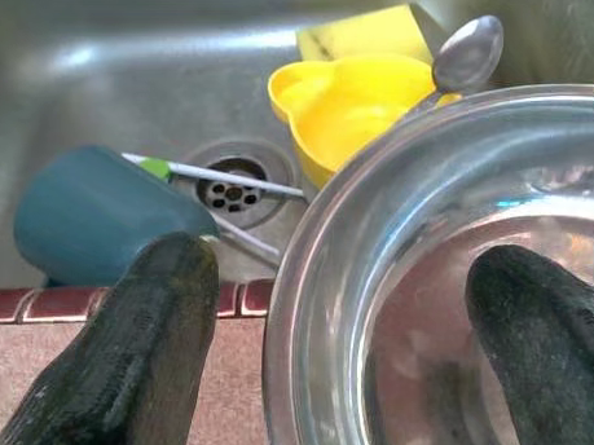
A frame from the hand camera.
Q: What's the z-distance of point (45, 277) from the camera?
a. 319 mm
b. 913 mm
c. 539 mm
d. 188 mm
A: a
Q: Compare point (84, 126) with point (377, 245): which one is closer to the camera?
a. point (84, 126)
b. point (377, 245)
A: b
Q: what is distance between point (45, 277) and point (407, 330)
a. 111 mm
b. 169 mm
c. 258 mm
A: c
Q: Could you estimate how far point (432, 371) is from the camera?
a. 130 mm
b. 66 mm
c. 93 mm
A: a
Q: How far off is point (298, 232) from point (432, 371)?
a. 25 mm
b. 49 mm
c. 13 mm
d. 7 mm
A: b
